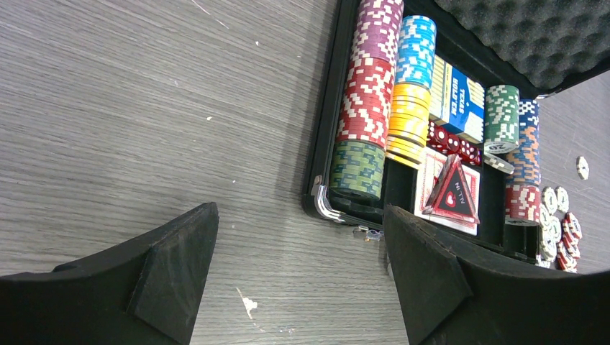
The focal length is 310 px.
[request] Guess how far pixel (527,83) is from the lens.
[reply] 36.4 cm
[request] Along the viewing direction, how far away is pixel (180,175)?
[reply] 19.6 cm
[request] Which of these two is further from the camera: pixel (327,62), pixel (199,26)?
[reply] pixel (327,62)
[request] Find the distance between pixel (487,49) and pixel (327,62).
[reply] 19.3 cm
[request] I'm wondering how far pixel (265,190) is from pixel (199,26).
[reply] 12.3 cm
